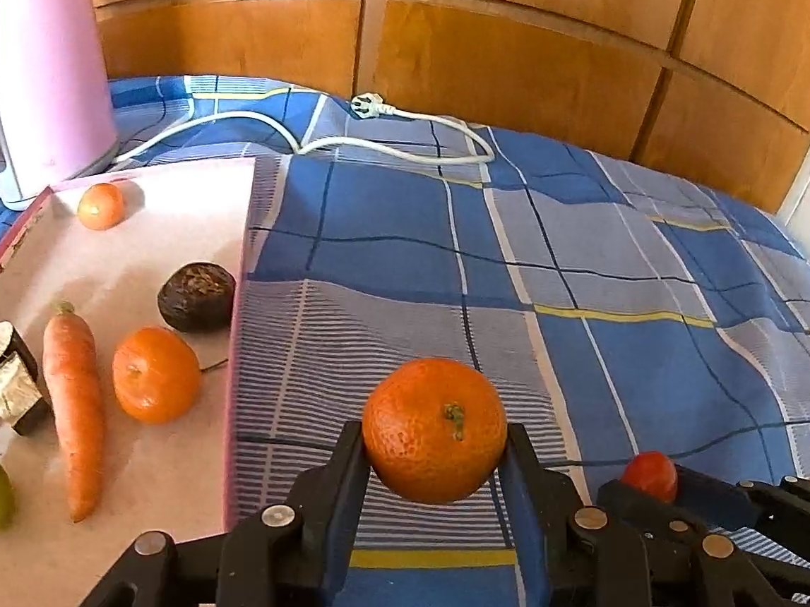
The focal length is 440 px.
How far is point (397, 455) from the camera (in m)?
0.10
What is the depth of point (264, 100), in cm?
41.9
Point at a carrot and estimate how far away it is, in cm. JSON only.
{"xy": [74, 414], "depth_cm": 12.8}
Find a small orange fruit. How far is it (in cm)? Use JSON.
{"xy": [101, 206], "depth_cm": 22.8}
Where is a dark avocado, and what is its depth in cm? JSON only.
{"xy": [196, 298], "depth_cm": 18.3}
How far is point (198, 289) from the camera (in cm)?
18.6
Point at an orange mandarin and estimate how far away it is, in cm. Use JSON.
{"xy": [434, 439], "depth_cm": 9.7}
